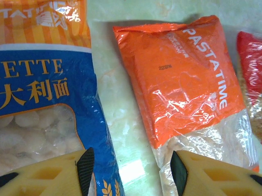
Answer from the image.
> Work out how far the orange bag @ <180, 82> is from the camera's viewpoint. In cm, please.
19.1 centimetres.
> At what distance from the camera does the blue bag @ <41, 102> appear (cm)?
12.3 centimetres.
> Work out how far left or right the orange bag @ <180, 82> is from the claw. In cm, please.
Right 5.6 centimetres.
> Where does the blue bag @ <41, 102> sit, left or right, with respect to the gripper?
Left.
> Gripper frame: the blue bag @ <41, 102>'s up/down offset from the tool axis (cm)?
Up 1.0 centimetres.
